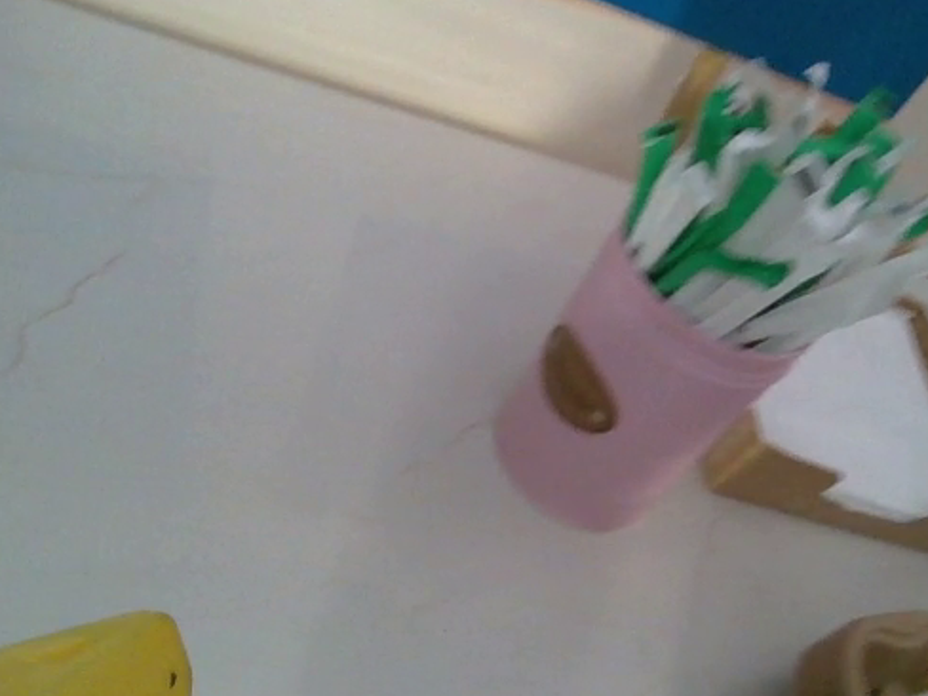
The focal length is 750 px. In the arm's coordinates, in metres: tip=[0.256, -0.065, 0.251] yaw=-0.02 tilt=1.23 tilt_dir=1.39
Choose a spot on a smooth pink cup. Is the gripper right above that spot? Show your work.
Smooth pink cup: at (679, 385)
Where the gripper would land: below the picture
Error right in the picture ≈ 0.109 m
Error up in the picture ≈ 0.174 m
Picture right, in the arm's axes = (cos(yaw), sin(yaw)) = (cos(-0.02), sin(-0.02)) = (1.000, -0.020)
Picture up, in the arm's axes = (-sin(yaw), cos(yaw)) = (0.020, 1.000)
Move = error right × picture right + error up × picture up = 0.109 × (1.000, -0.020) + 0.174 × (0.020, 1.000) = (0.112, 0.172) m
New position = tip + move = (0.256, -0.065) + (0.112, 0.172) = (0.368, 0.107) m
Distance to move = √(0.112² + 0.172²) = 0.205 m
Lined up (within 0.02 m)? 0.205 ≥ 0.02, so no
